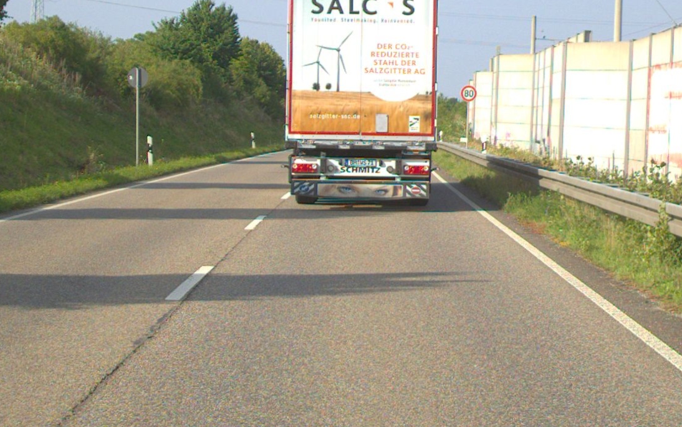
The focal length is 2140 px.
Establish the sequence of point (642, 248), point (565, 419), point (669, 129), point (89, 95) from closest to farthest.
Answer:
point (565, 419)
point (642, 248)
point (669, 129)
point (89, 95)

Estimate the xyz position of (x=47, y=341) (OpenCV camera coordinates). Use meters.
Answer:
(-1.94, 0.84, 14.20)

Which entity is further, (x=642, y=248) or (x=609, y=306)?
(x=642, y=248)

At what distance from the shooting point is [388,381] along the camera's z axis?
12519 millimetres

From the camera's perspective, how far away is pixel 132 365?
12963mm

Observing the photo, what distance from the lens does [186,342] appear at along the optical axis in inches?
565

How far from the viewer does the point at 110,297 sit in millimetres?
17727

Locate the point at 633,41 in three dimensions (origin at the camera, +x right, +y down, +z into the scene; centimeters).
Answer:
(1094, -637, 7957)

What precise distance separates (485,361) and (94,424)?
3.73 meters

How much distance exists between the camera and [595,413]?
11282mm

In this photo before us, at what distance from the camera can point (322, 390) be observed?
1182cm

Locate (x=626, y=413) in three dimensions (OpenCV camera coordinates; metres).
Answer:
(1.51, 1.05, 11.30)

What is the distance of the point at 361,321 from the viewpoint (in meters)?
16.1

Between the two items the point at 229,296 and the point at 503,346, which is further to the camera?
the point at 229,296

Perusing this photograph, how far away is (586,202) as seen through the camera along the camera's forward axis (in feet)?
110

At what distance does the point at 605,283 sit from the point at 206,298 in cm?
440

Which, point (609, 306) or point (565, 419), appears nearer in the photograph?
point (565, 419)

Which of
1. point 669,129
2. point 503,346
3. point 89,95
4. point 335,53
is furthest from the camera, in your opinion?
point 89,95

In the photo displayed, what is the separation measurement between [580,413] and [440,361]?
93.8 inches

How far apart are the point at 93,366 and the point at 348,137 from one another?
22169mm

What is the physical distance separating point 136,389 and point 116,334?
303 centimetres

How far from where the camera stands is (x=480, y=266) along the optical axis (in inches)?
892

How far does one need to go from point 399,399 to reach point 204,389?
114cm
